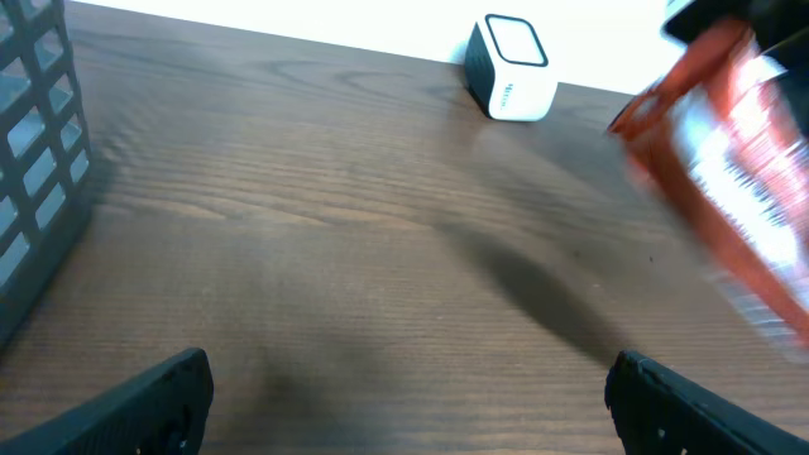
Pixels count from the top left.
**Question:** What move do the gripper fingers need, in their own frame, to reach the grey basket at (43,125)? Use a full sentence.
**Answer:** From the current fingertip position, the grey basket at (43,125) is reached by moving 0.174 meters left, 0.031 meters up and 0.125 meters forward.

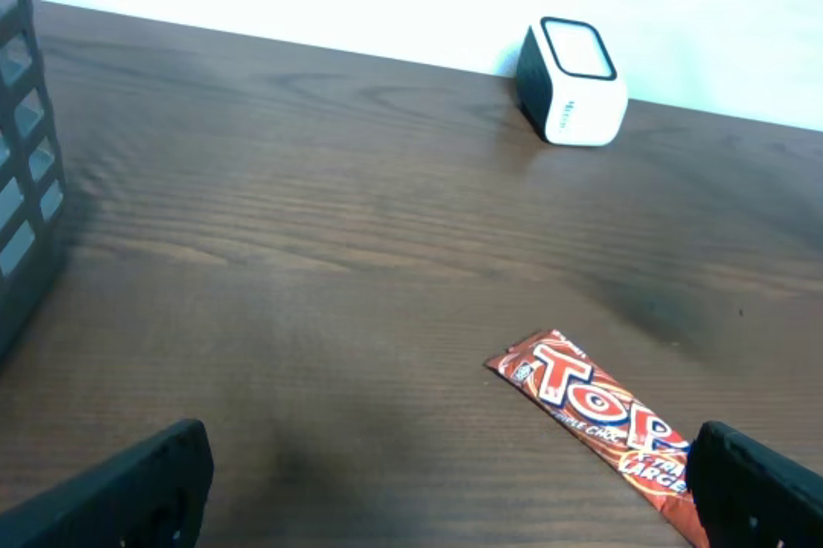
**Question:** What move do the gripper fingers need, in their own frame, to reach the white barcode scanner at (570,82)? Use a full sentence.
**Answer:** From the current fingertip position, the white barcode scanner at (570,82) is reached by moving 0.116 meters right, 0.031 meters up and 0.426 meters forward.

